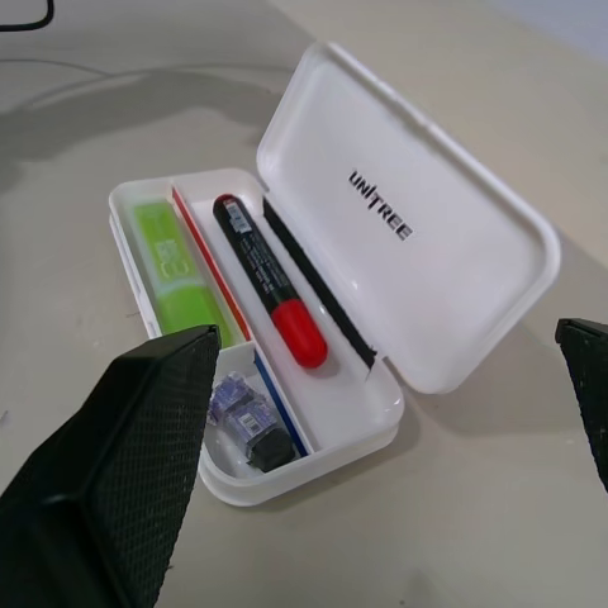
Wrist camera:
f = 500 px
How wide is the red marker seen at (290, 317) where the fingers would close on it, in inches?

Looks like 0.6 in.

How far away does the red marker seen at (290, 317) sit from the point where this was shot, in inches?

I'd estimate 9.2 in.

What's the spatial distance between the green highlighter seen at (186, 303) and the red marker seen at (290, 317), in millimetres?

49 mm

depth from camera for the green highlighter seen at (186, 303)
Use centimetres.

23.4 cm from the camera.

